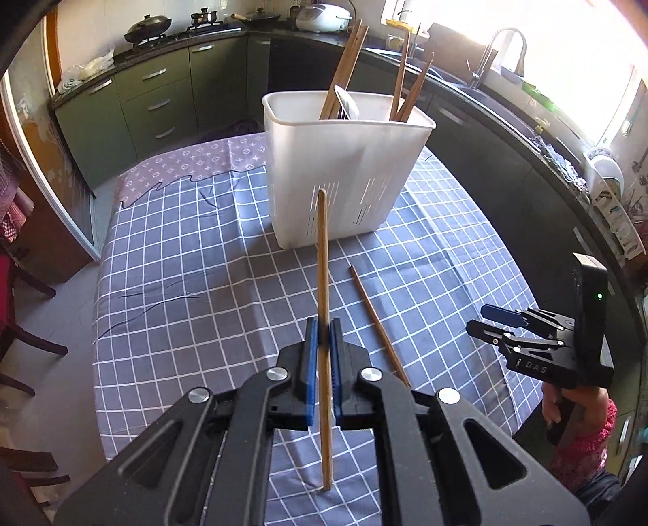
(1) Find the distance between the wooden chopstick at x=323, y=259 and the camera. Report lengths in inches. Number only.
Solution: 5.1
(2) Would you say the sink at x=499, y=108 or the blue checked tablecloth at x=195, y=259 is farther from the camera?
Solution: sink
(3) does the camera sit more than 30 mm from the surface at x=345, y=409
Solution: Yes
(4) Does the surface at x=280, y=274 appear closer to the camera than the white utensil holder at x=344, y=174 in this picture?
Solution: No
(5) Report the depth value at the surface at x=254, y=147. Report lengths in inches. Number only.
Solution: 14.8
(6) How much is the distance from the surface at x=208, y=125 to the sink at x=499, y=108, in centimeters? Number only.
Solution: 178.8
